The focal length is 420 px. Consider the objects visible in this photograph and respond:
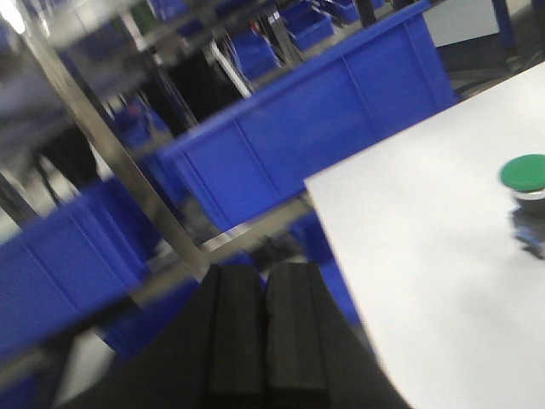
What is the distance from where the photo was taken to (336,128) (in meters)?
0.657

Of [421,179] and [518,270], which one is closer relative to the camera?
[518,270]

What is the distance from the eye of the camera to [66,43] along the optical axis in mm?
570

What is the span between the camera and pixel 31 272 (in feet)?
2.162

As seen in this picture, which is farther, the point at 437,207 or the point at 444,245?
the point at 437,207

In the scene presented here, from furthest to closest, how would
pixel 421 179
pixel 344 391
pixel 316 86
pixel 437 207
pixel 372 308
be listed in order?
pixel 316 86 → pixel 421 179 → pixel 437 207 → pixel 372 308 → pixel 344 391

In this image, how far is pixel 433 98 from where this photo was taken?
64.9 cm

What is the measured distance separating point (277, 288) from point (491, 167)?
1.333ft

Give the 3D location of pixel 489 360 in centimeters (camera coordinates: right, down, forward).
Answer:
(14.4, 11.0, 27.1)

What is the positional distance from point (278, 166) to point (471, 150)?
0.285 meters

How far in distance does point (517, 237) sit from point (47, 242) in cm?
61.2

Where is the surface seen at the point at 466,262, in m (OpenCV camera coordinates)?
(0.164, 0.061, 0.345)

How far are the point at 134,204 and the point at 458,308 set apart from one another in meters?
0.552

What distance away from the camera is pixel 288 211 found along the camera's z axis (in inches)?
27.15

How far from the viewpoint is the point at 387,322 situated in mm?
335

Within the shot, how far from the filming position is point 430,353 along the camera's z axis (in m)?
0.295

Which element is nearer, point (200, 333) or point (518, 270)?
point (200, 333)

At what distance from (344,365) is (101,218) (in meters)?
0.624

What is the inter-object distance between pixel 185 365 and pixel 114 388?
12 millimetres

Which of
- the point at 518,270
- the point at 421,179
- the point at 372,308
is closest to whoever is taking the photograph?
the point at 518,270

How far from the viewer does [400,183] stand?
1.610 feet

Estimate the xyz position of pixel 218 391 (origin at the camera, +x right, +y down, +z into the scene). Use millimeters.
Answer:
(-7, 34, 71)

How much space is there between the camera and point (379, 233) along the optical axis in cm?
43.3
